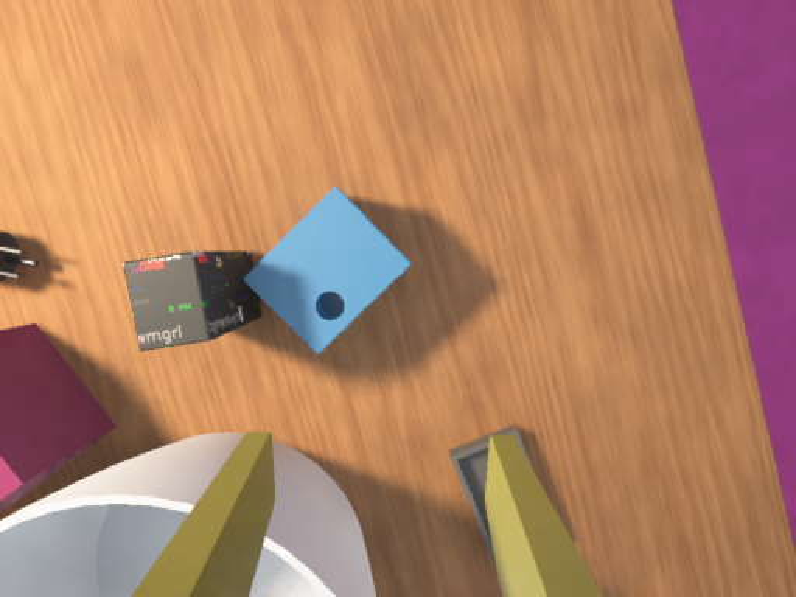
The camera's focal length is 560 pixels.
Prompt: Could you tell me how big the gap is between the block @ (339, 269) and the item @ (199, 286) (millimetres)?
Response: Roughly 6 millimeters.

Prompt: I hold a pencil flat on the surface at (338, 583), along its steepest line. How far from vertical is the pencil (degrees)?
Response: Roughly 4°.

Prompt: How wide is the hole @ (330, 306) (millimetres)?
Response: Roughly 14 millimeters.

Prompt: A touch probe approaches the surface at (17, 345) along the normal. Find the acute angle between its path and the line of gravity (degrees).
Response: Roughly 90°.

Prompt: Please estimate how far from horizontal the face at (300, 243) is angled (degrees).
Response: Roughly 0°.

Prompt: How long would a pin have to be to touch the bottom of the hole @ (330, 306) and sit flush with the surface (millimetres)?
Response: Roughly 18 millimeters.

